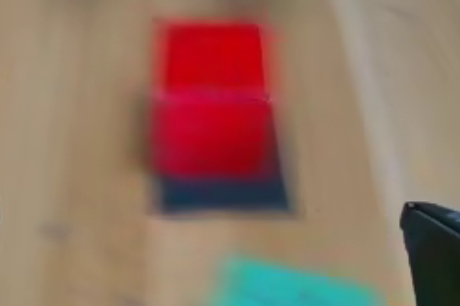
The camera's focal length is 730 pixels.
Does a 3 inches opening suffice to grasp the red block at (211, 101) across its width?
Yep.
Camera distance of the red block at (211, 101)? Report lengths in inches.
9.6
Guess the length of the red block at (211, 101). Report lengths in inches.
2.2
